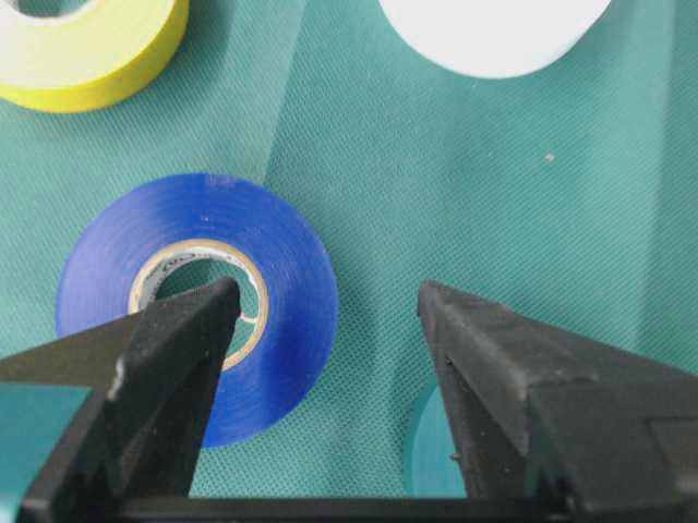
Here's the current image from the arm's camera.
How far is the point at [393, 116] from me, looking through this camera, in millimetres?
222 mm
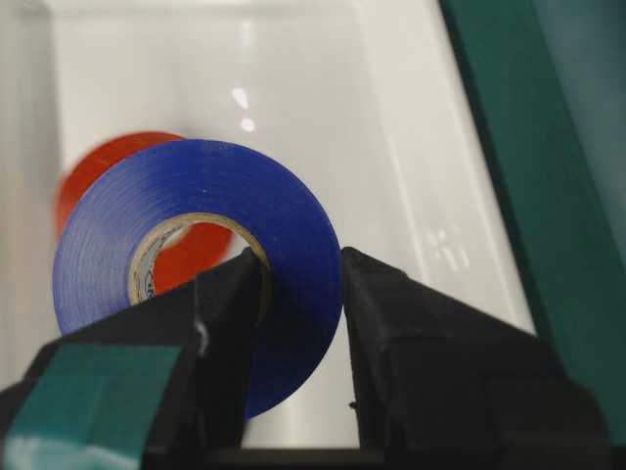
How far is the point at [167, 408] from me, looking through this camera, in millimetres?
77 mm
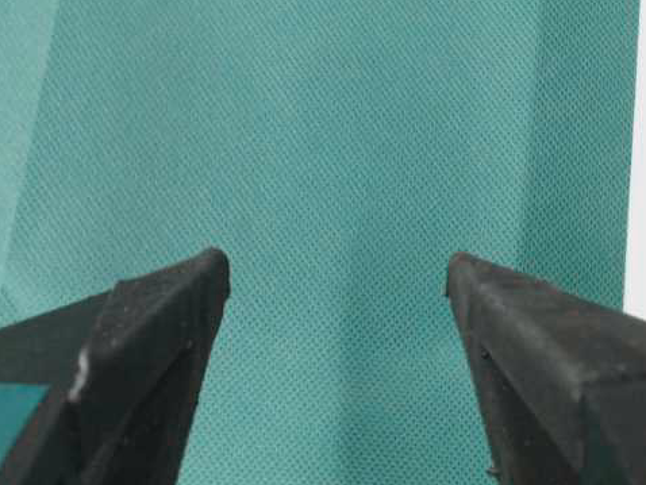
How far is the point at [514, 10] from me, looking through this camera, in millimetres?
230 mm
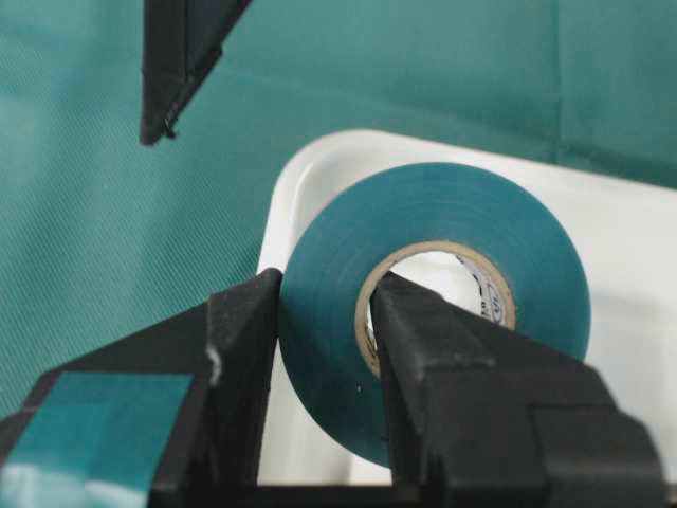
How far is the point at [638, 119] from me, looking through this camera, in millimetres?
311 mm
